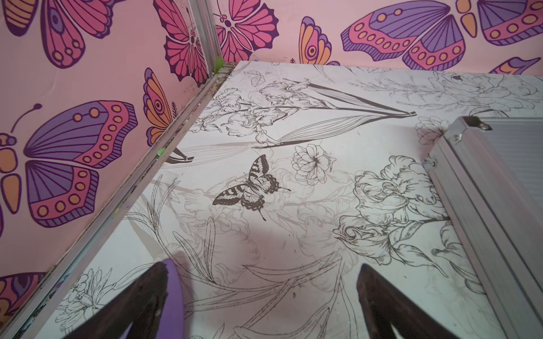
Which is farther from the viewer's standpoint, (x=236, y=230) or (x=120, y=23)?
(x=120, y=23)

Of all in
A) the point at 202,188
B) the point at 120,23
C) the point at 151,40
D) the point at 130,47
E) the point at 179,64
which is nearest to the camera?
the point at 202,188

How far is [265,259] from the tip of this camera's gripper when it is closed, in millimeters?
96

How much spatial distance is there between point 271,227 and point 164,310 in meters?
0.11

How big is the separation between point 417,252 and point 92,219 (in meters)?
0.41

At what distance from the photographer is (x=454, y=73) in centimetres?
33.8

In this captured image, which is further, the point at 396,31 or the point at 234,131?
the point at 396,31

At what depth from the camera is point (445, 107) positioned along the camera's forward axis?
287 millimetres

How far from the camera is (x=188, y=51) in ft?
1.43

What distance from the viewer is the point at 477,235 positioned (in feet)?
0.53

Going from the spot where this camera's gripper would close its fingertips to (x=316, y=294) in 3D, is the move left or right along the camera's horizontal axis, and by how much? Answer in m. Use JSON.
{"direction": "right", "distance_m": 0.046}

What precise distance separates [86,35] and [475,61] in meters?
0.63

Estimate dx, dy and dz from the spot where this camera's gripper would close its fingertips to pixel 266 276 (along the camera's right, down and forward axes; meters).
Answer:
(0.003, 0.045, 0.081)

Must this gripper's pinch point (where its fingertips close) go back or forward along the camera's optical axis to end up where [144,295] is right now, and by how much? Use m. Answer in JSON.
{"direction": "back", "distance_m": 0.022}

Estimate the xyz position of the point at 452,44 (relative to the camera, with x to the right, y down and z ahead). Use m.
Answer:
(0.346, -0.208, 0.346)

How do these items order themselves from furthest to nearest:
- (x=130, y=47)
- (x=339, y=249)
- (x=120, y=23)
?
(x=130, y=47) > (x=120, y=23) > (x=339, y=249)

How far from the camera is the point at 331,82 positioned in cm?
36.1

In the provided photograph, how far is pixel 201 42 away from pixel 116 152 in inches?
12.71

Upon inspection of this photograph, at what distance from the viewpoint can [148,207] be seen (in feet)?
0.77

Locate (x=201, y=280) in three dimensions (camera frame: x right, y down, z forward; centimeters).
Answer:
(-5.8, 10.1, 18.0)

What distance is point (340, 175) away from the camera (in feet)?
0.77

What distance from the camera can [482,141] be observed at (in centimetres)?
16.6

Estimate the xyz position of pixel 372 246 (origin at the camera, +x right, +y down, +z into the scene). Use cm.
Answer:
(10.4, 7.2, 18.1)

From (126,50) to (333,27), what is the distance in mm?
380

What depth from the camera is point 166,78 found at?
38.6 centimetres

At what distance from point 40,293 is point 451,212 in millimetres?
423

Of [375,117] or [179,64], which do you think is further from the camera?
[179,64]
